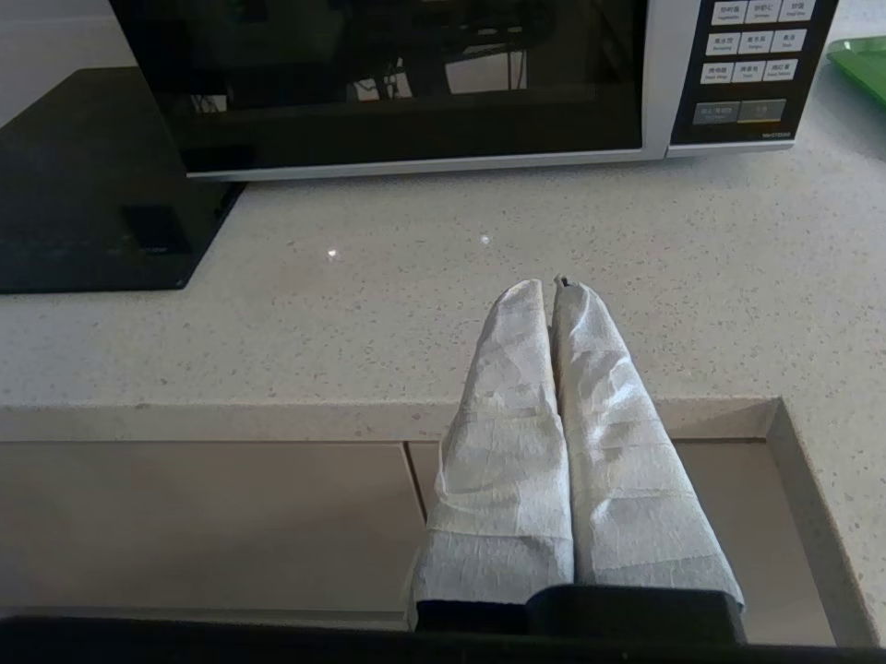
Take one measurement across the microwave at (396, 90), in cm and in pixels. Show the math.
Physical span ≈ 48.0 cm
Endpoints: (150, 90), (808, 90)
Span in the image = 808 - 150 = 658 px
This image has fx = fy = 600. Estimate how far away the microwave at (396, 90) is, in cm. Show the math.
Distance = focal length · physical span / span in the image = 600 · 48.0 / 658 = 43.8 cm
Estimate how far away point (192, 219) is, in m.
0.460
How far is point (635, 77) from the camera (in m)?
0.422
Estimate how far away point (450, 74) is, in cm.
42.6
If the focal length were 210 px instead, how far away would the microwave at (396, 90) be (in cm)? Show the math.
Distance = focal length · physical span / span in the image = 210 · 48.0 / 658 = 15.3 cm
